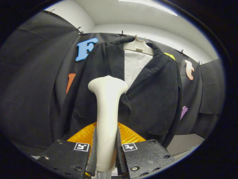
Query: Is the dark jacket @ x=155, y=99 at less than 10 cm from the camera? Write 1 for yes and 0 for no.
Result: 0
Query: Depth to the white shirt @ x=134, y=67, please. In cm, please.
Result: Roughly 26.8 cm.
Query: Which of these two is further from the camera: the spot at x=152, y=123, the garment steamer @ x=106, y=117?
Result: The spot at x=152, y=123, it's more distant.
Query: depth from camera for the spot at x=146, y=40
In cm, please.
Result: Its depth is about 78.7 cm.
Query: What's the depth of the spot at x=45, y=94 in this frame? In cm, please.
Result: Roughly 51.1 cm.
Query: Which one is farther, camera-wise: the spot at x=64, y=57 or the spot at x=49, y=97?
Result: I think the spot at x=64, y=57.
